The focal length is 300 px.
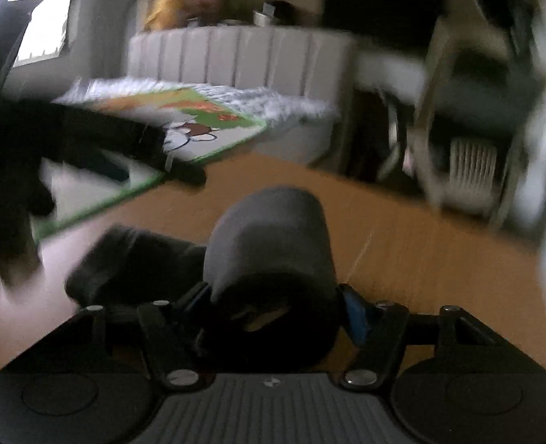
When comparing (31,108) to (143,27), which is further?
(143,27)

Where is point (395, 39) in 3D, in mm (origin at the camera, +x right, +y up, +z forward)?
(662, 975, 1316)

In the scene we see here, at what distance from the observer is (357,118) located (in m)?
1.369

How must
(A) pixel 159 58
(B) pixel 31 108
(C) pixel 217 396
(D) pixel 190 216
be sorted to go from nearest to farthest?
(C) pixel 217 396
(B) pixel 31 108
(D) pixel 190 216
(A) pixel 159 58

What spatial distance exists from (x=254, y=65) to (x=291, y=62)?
189mm

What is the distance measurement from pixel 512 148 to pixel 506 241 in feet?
2.209

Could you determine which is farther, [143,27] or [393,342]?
[143,27]

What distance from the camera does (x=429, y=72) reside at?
0.658 m

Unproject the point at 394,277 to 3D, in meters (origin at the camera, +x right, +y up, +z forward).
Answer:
(0.117, -0.053, 0.271)

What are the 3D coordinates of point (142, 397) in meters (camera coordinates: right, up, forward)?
(-0.025, -0.034, 0.047)

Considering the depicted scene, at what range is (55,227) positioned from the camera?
27.0 centimetres

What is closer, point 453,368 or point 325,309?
point 453,368

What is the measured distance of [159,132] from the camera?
5.78 inches

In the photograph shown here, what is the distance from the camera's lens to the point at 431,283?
0.265 meters

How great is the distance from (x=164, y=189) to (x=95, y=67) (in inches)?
97.81

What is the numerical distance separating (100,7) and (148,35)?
0.953 m

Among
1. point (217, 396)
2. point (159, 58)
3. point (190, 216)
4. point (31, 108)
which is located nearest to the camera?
point (217, 396)

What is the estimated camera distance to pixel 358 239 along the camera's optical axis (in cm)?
32.1

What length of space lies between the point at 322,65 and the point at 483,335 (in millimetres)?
1324

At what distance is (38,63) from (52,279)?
253.5 cm

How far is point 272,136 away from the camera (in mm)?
712

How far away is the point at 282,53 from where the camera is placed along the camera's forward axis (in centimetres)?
123.0

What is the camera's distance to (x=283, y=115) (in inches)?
31.96
